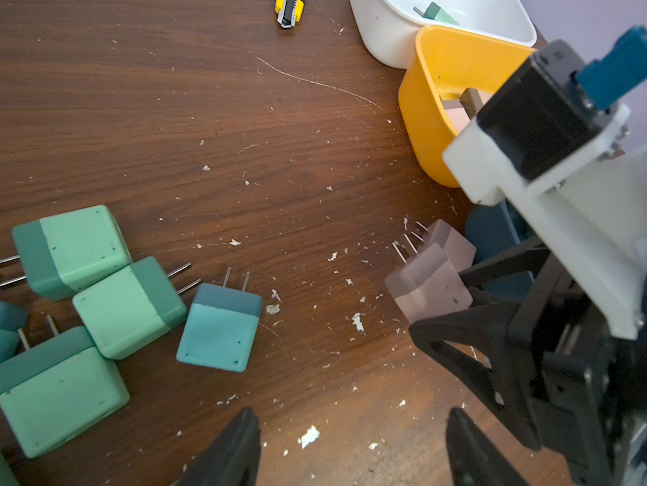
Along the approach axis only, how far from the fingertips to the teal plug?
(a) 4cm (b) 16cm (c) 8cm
c
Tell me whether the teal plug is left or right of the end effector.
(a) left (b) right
a
